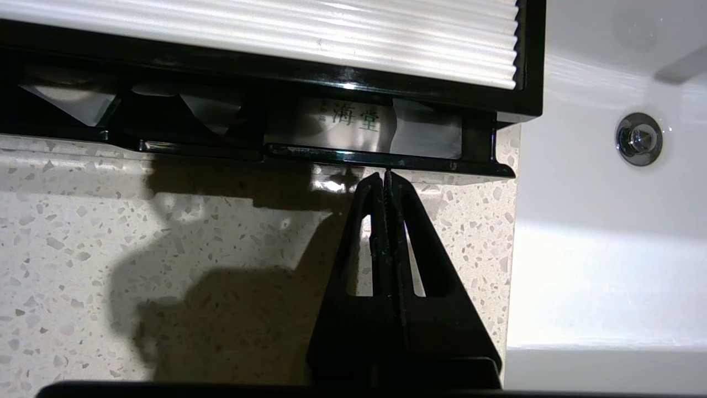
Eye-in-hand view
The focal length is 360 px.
closest to lens, the point at (534, 320) or the white top panel located at (265, 33):
The white top panel located at (265, 33)
the point at (166, 356) camera distance:
15.5 cm
the counter located at (165, 231) depth:
15.7 cm
